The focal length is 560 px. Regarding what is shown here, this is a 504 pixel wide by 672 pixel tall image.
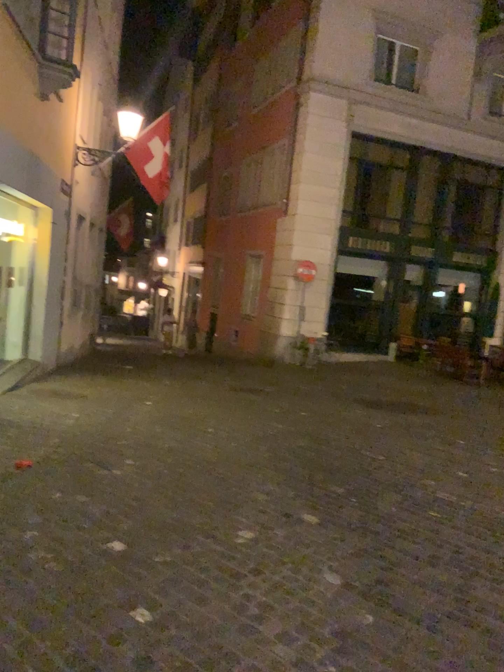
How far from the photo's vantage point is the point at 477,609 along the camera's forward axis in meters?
2.87

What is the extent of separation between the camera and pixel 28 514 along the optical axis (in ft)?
11.2

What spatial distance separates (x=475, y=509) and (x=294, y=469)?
4.80 feet

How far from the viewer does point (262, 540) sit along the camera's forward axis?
3.40 metres

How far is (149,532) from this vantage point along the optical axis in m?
3.33

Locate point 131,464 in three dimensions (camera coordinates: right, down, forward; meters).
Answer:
(-0.97, 1.10, 4.53)

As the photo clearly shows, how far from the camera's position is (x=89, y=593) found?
2641mm

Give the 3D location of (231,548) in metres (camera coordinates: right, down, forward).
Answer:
(-0.12, 1.27, 3.25)

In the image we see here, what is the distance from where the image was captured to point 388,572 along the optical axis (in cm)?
314

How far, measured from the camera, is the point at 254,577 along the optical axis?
2.94 metres

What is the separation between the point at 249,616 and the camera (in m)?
2.58

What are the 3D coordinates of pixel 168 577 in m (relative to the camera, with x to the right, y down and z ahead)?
(-0.42, 1.26, 2.85)

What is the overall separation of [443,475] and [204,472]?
2.12 m

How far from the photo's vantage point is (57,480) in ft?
13.2
